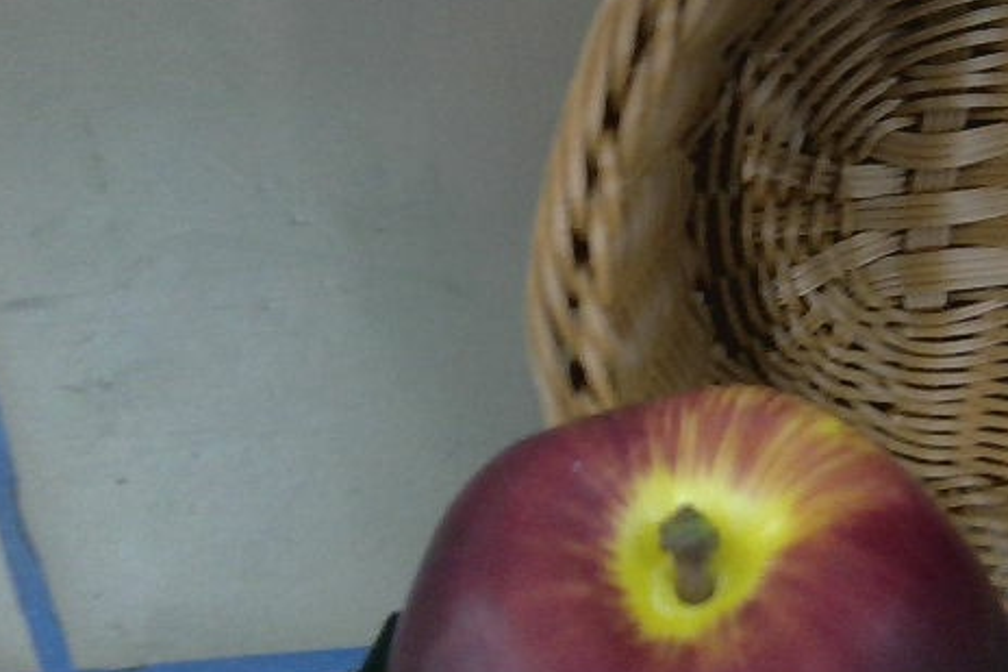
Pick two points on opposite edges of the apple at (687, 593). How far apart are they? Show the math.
True span ≈ 6.9 cm
Edge pixels: (411, 593), (993, 593)
Span in pixels = 993 − 411 = 582 px
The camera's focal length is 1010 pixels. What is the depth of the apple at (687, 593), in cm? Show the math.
Depth = focal length × true span / span in pixels = 1010 × 6.9 / 582 = 12.0 cm
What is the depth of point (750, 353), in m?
0.27
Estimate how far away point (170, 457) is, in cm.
27.6
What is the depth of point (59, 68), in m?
0.24
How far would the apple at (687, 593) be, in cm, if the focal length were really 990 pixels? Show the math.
Depth = focal length × true span / span in pixels = 990 × 6.9 / 582 = 11.7 cm
